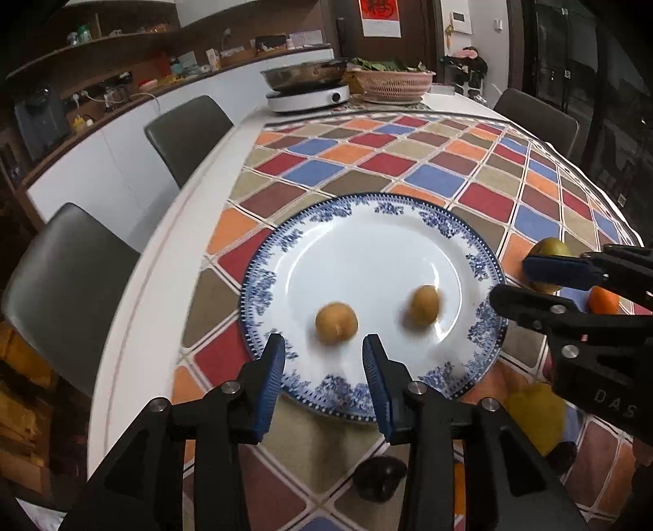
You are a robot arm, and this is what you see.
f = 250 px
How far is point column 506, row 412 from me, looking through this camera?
0.059m
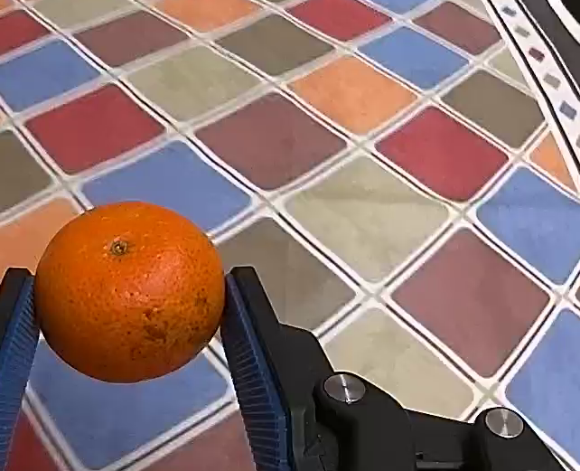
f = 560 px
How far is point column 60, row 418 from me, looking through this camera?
0.206m
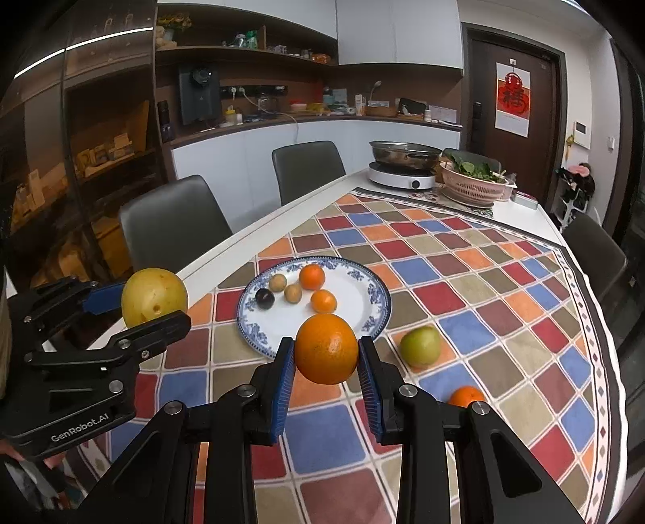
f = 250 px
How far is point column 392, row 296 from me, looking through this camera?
0.367m
